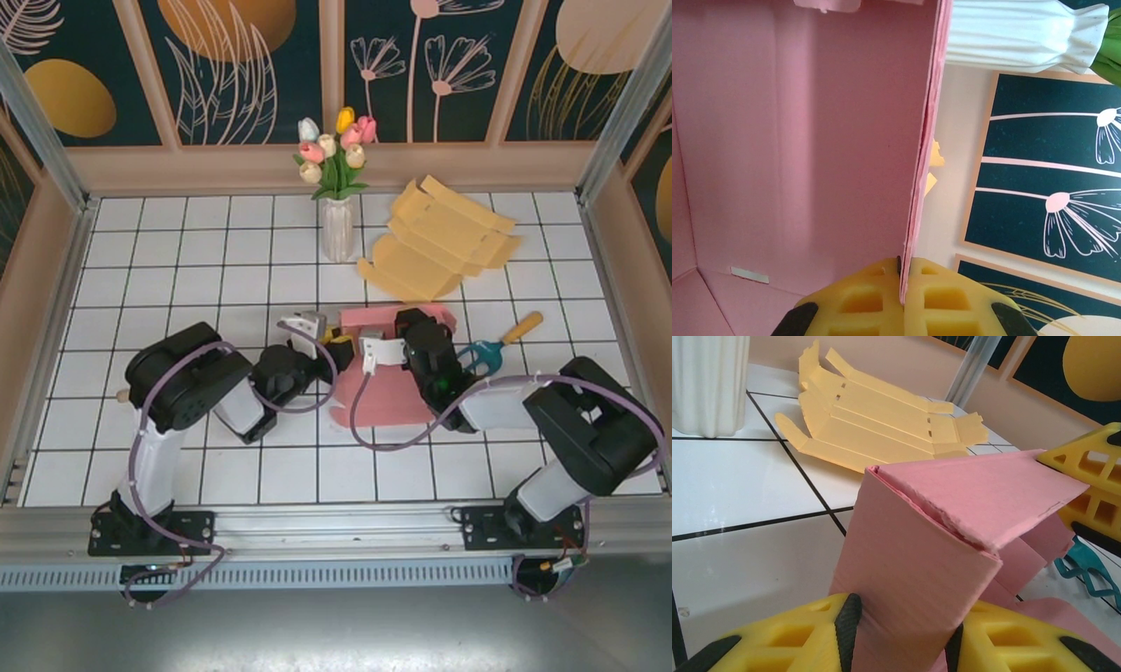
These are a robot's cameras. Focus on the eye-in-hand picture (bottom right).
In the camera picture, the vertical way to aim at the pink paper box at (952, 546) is up.
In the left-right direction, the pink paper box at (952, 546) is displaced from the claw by 0.012 meters right.
